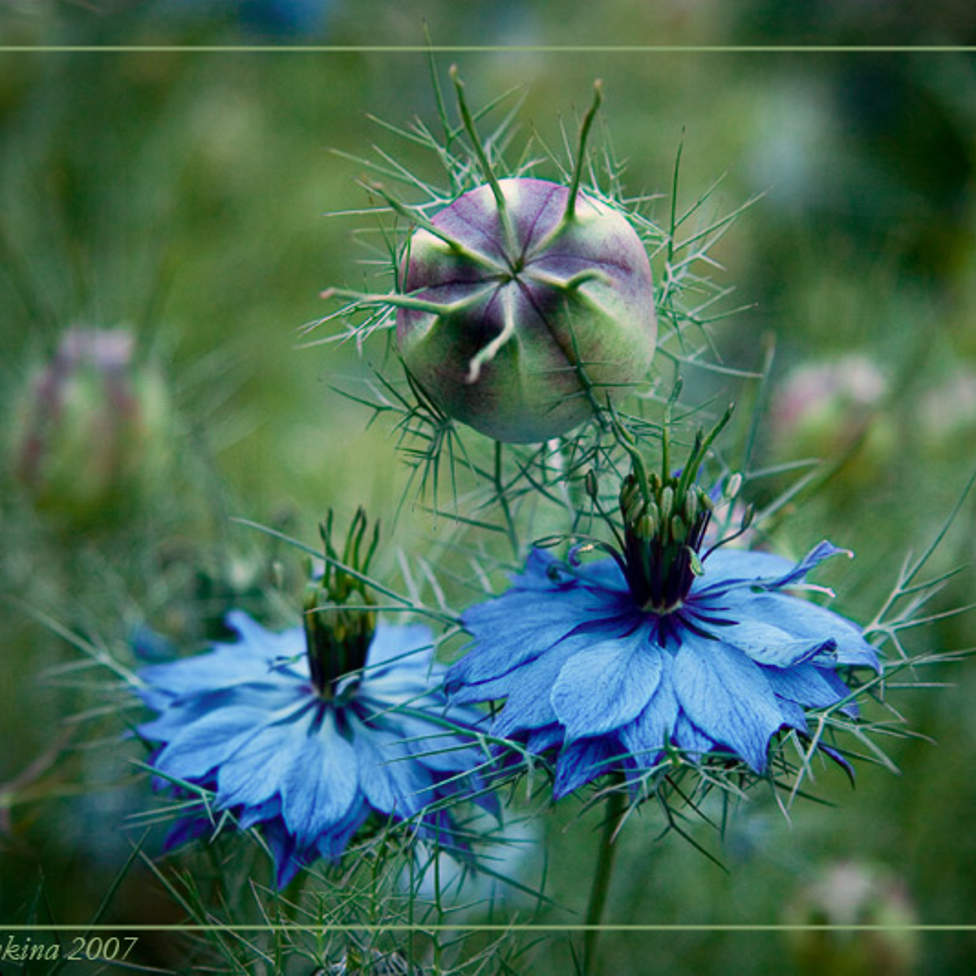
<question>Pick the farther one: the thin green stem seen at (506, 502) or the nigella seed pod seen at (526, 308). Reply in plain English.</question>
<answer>The thin green stem is the more distant one.</answer>
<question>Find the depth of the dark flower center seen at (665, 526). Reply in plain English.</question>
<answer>Close to 6 inches.</answer>
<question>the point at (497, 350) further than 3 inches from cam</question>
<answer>yes</answer>
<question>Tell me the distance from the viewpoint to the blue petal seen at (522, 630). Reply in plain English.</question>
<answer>It's roughly 6 inches from the lens.</answer>
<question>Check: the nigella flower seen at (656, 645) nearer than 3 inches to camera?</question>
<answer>no</answer>
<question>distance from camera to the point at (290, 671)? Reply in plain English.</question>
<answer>Around 7 inches.</answer>
